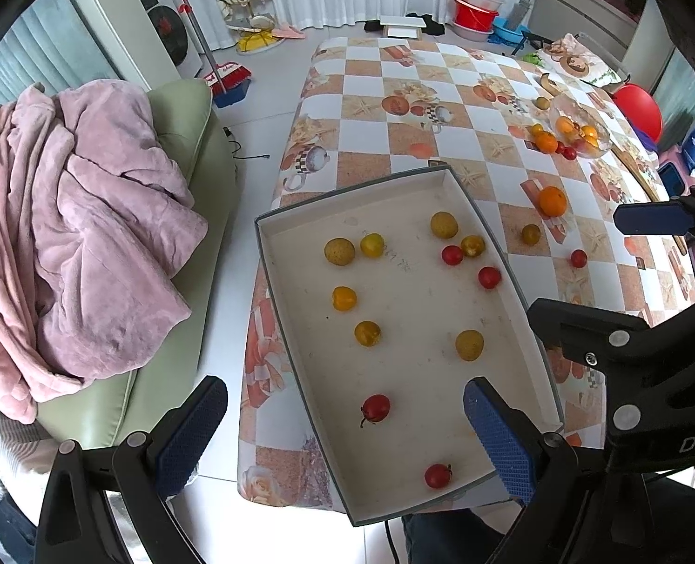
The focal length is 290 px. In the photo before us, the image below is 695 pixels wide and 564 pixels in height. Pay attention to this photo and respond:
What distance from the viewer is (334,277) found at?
0.877ft

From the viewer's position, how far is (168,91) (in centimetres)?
52.9

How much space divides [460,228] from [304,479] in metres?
0.290

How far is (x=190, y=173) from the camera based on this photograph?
59.3cm

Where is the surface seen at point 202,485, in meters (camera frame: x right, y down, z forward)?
(-0.473, 0.656, 0.673)

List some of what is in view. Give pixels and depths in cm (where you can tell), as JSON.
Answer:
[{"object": "pink blanket", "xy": [72, 210]}, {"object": "shallow white tray", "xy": [412, 374], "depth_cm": 23.7}, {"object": "clear bowl", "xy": [595, 152]}, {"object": "red balloon", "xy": [638, 105]}, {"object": "green sofa", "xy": [179, 117], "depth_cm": 53.1}, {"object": "orange", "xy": [552, 201], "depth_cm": 26.2}]

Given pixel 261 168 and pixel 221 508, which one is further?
pixel 261 168

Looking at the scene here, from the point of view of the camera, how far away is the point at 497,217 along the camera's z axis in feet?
0.949

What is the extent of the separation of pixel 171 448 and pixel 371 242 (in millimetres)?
230

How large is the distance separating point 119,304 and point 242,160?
87.8 cm

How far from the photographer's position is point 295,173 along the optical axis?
0.317 m

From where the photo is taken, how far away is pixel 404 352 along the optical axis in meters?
0.243

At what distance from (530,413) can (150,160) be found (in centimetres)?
61.1

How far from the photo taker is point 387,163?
322mm

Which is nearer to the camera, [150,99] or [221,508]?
[150,99]

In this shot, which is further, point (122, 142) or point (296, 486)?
point (122, 142)

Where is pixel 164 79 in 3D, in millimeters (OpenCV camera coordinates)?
(-758, -862, 792)

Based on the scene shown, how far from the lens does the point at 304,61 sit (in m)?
1.336
